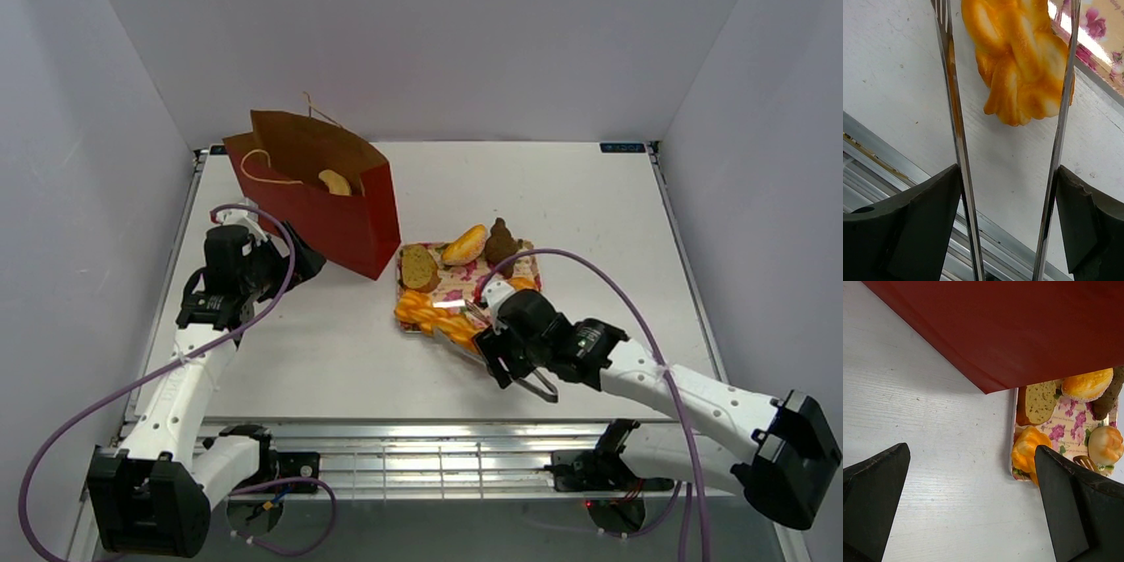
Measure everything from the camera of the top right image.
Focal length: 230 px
> Where is the metal rail at [865, 149] left-right relative to the gripper fingers, and how far in millimetres? Reply in plain English.
For the metal rail at [865, 149]: 145 mm to the left.
> Tell me the sideways offset of the twisted loaf at [1017, 53] relative to the end effector. Answer in millimetres. Reply in plain English.
Should be 6 mm to the right.
> What distance along the pointing axis separates the jaws from the twisted loaf at [1017, 53] in millimetres? Reply in plain English.
The twisted loaf at [1017, 53] is 66 mm ahead.
